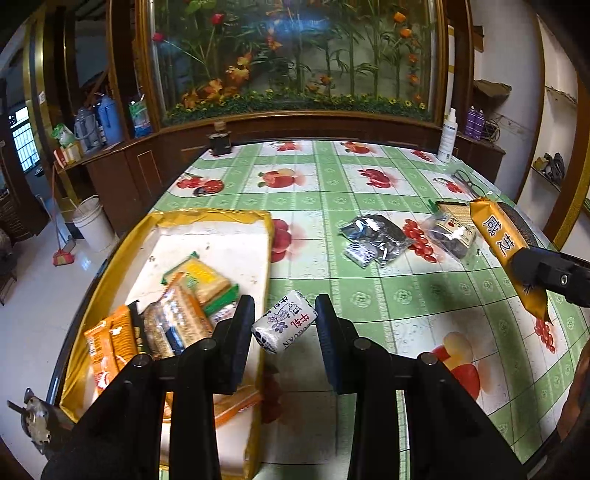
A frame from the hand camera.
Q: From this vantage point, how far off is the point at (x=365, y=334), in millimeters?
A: From the lens, the point at (x=365, y=334) is about 196 millimeters away.
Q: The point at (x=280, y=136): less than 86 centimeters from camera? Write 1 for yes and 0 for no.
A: 0
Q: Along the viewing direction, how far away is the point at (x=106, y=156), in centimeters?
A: The point at (x=106, y=156) sits 104.7 centimeters from the camera.
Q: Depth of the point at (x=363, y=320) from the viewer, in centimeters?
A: The distance between the lens and the point at (x=363, y=320) is 20.8 centimeters.
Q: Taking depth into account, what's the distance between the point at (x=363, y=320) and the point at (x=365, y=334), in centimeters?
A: The estimated distance from the point at (x=365, y=334) to the point at (x=363, y=320) is 1.6 centimeters.
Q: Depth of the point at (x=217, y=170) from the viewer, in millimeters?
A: The point at (x=217, y=170) lies at roughly 499 millimeters from the camera.
